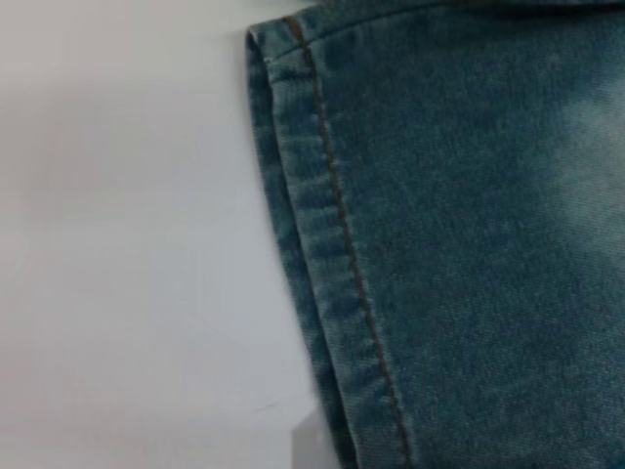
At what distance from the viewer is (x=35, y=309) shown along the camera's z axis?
21.3 cm

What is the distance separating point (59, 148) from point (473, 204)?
14.9 centimetres

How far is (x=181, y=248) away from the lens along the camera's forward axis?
21.2cm

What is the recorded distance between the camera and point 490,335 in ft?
0.652

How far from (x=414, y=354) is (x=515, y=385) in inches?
1.32

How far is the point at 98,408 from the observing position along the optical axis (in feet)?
0.682

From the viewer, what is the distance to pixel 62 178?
217 millimetres

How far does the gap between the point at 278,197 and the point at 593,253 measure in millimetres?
108

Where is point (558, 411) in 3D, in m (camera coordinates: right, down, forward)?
(0.082, 0.057, 0.195)

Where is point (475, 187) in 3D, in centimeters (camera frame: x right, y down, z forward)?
(5.8, -1.7, 20.4)

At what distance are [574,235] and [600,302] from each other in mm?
23

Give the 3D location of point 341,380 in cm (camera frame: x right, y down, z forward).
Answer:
(1.2, 4.8, 20.1)

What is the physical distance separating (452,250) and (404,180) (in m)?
0.029

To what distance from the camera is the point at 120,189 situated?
0.216 m

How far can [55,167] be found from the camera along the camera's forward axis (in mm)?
218

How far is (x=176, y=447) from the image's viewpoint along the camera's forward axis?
0.205m

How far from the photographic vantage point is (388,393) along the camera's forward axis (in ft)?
0.654

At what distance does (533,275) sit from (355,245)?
2.36 inches
